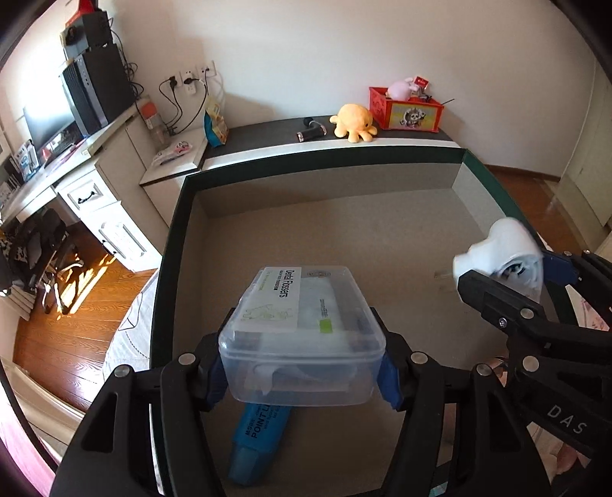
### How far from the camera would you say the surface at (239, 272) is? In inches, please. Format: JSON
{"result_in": 7.1}

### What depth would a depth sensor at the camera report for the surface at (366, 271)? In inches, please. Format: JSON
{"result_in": 6.9}

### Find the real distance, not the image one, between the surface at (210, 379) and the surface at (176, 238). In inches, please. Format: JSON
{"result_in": 4.5}

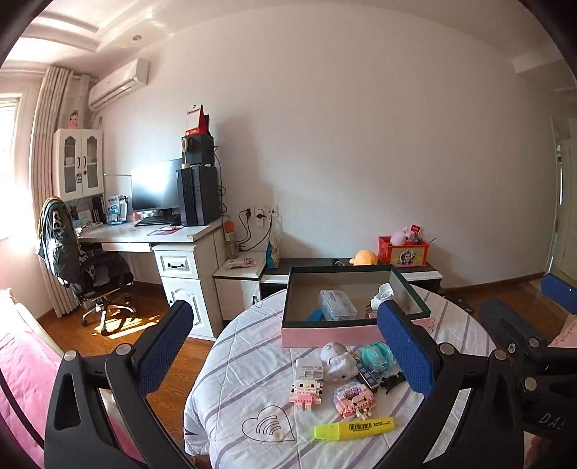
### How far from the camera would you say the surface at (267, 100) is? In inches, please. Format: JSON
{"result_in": 54.1}

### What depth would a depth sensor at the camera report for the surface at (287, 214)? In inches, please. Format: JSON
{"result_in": 61.3}

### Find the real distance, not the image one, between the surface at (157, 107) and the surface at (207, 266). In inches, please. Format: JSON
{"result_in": 57.4}

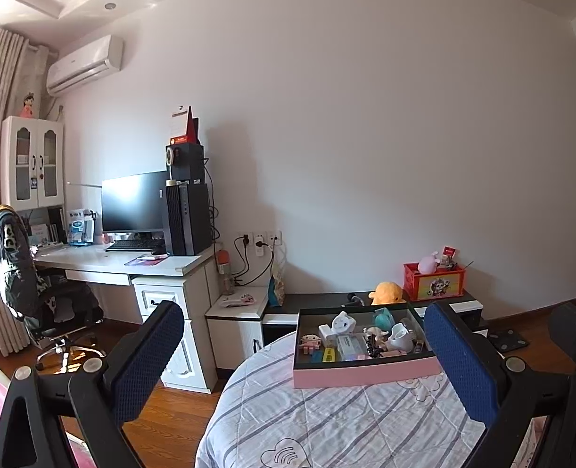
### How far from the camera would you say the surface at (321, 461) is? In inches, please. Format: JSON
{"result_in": 11.9}

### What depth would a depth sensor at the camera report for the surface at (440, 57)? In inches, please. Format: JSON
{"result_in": 56.3}

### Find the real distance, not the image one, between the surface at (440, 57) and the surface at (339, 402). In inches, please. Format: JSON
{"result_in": 77.0}

